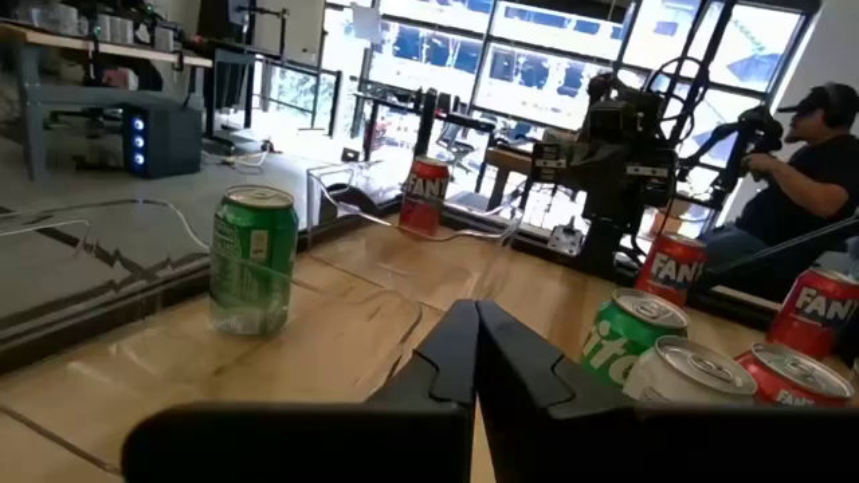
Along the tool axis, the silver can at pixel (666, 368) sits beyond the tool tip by 13.2 cm.
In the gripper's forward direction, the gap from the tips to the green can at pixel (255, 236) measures 20.9 cm.
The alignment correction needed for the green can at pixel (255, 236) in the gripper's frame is 14.4 cm left and 4.9 cm down.
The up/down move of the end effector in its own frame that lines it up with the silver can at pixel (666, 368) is 10.9 cm down.
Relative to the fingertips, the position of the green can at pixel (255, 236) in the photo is higher.
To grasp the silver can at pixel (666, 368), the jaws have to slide right.
